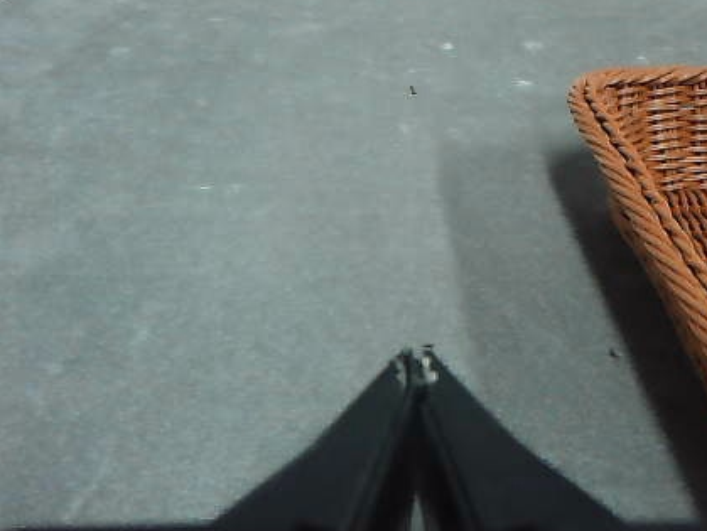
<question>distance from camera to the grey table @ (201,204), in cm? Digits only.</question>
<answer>38.8</answer>
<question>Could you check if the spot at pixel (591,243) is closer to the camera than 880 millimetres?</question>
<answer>yes</answer>
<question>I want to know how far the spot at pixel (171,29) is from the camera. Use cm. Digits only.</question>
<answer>58.5</answer>
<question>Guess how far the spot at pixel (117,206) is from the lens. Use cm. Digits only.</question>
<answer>38.8</answer>
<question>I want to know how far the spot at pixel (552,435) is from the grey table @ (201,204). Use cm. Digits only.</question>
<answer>20.9</answer>
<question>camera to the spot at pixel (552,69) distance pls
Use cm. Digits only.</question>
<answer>51.8</answer>
